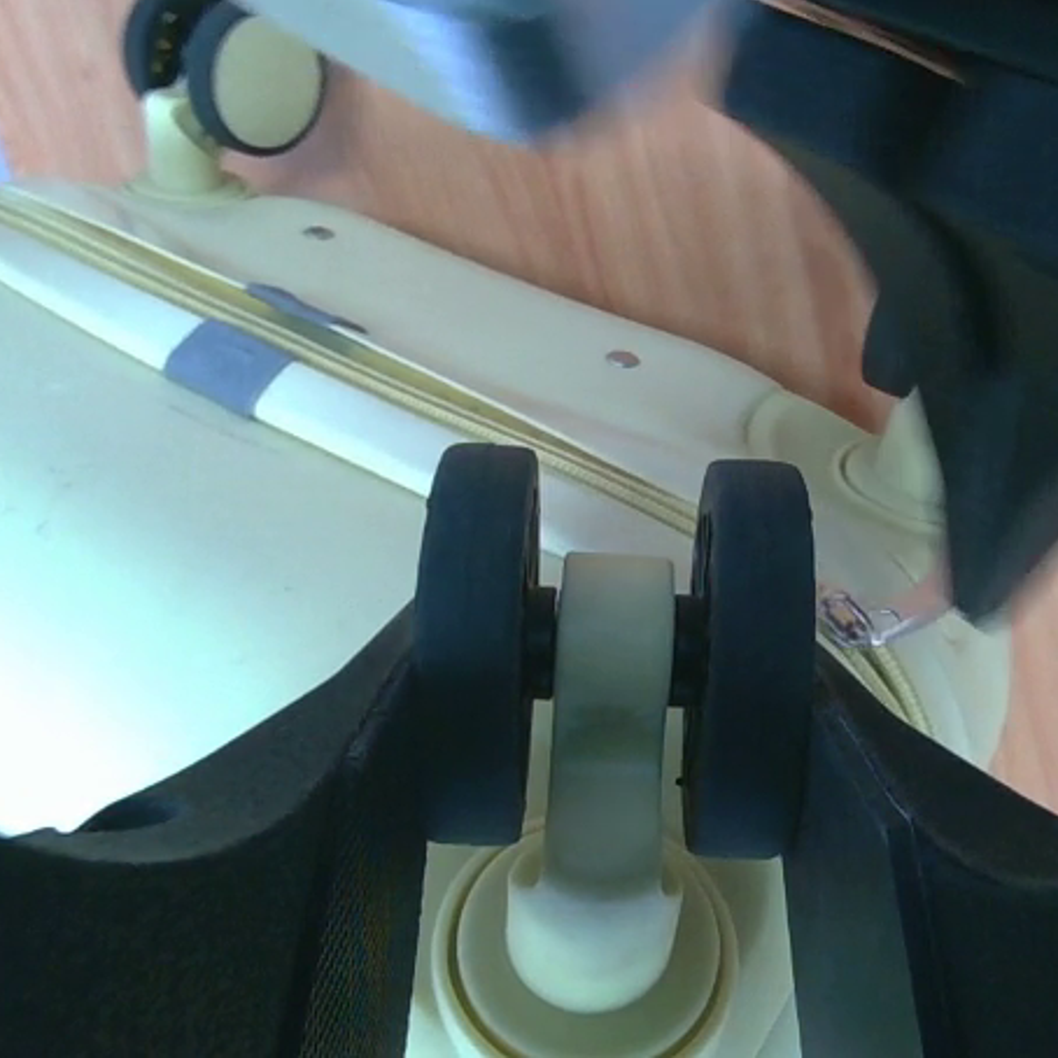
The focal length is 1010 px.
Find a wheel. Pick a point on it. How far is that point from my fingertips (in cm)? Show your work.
Where the fingertips would meet: pixel (632, 634), depth ≈ 14.9 cm
Wheel: pixel (746, 730), depth ≈ 10.3 cm
Ahead = object depth − fingertip depth = 10.3 − 14.9 = -4.6 cm
Right of the fingertips ≈ 1.2 cm
Down from the fingertips ≈ 0.4 cm
Distance = √(ahead² + right² + down²) = √((-4.6)² + 1.2² + 0.4²) = 4.8 cm
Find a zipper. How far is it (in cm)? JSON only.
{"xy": [122, 255], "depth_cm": 29.2}
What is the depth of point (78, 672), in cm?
19.6
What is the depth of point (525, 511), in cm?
12.4
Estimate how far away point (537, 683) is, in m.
0.13
